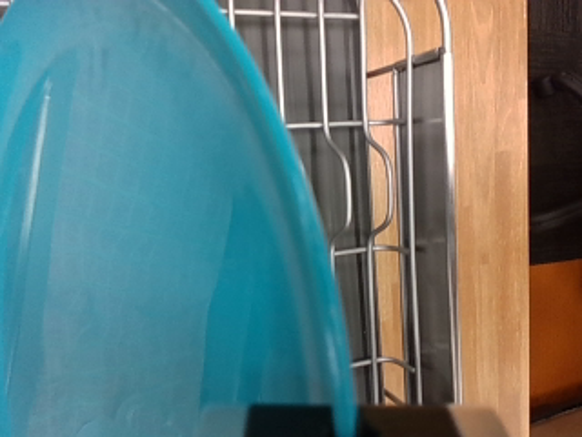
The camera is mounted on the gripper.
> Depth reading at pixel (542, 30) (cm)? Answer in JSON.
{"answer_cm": 138.2}
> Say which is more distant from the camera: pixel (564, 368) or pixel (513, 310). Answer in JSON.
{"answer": "pixel (564, 368)"}
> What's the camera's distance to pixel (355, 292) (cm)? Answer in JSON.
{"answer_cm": 42.5}
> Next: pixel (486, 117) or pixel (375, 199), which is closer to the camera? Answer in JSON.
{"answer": "pixel (375, 199)"}
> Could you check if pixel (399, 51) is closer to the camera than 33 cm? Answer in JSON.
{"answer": false}
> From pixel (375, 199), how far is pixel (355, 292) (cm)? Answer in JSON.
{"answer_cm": 7.3}
